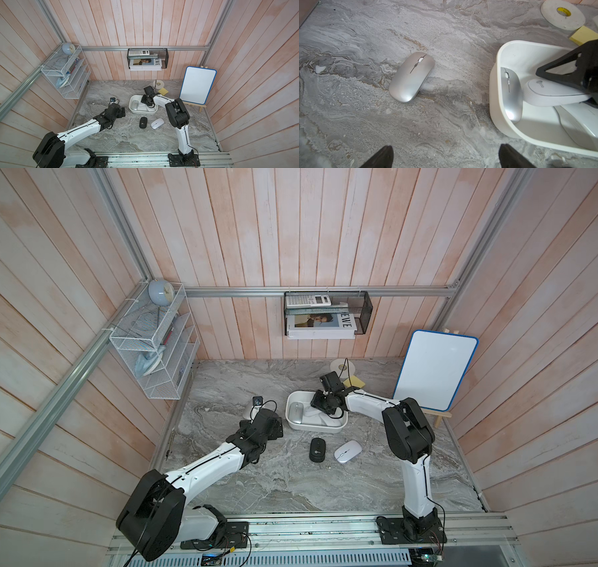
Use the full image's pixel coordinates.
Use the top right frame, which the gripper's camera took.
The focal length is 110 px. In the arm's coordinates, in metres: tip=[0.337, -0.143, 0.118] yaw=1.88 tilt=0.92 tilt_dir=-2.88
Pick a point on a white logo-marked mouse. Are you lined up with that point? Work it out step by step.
White logo-marked mouse: pixel (549, 93)
Going straight down, the gripper lands at: (442, 145)
Error right in the image ≈ 0.166 m
Error up in the image ≈ 0.069 m
Image right, in the arm's axes = (cos(yaw), sin(yaw)) = (cos(1.88), sin(1.88)) = (-0.304, 0.953)
Image up, in the arm's axes = (-sin(yaw), cos(yaw)) = (-0.953, -0.304)
Move = error right * image right + error up * image up = 0.166 * (-0.304, 0.953) + 0.069 * (-0.953, -0.304) = (-0.116, 0.137) m
Goal = tip + move = (0.337, -0.143) + (-0.116, 0.137) = (0.221, -0.006) m
Length of the move = sqrt((-0.116)^2 + 0.137^2) = 0.180 m
Lined up (within 0.02 m)? 0.180 >= 0.02, so no
